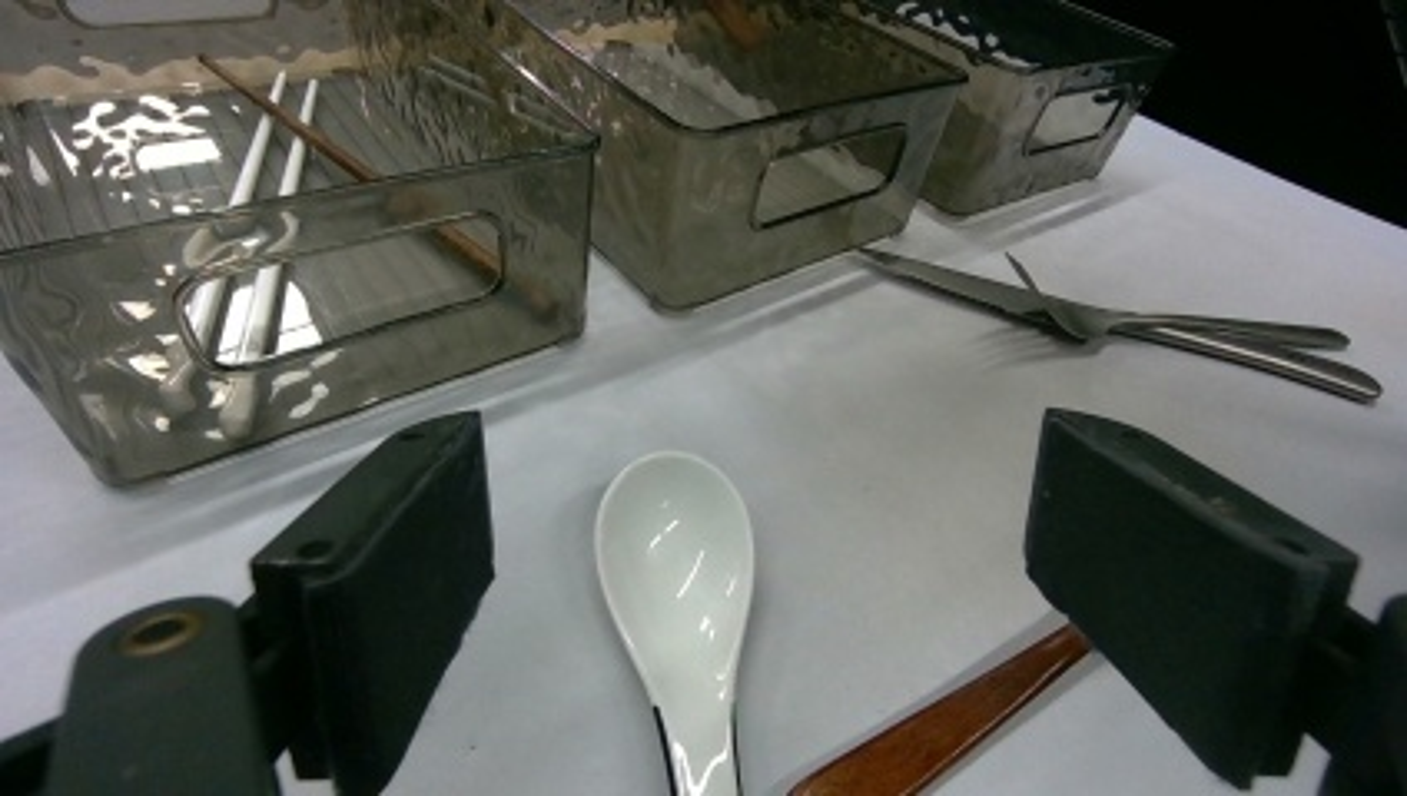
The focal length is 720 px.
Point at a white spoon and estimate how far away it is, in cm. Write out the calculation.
Location: (671, 519)
Opposite edges: (618, 623), (744, 623)
Size in pixels = 744 - 618 = 126 px
Physical size ≈ 3.2 cm
Distance from the camera = focal length · physical size / size in pixels = 720 · 3.2 / 126 = 18.3 cm
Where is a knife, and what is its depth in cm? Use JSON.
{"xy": [1295, 366], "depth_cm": 31.1}
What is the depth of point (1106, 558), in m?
0.083
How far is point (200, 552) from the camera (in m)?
0.185
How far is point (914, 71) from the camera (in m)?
0.320
